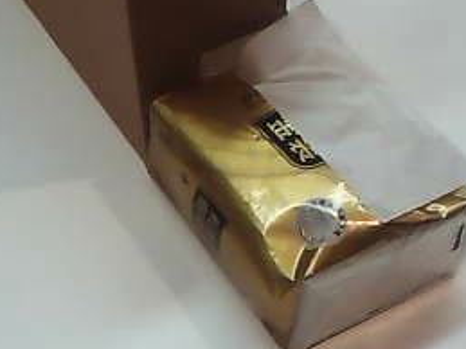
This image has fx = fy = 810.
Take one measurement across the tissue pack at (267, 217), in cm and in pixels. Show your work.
Physical span ≈ 15.0 cm
Endpoints: (148, 159), (416, 290)
Span in the image = √((416 - 148)² + (290 - 159)²) = 298 px
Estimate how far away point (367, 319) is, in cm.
38.5
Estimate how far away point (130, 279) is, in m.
0.41
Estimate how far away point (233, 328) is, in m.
0.39
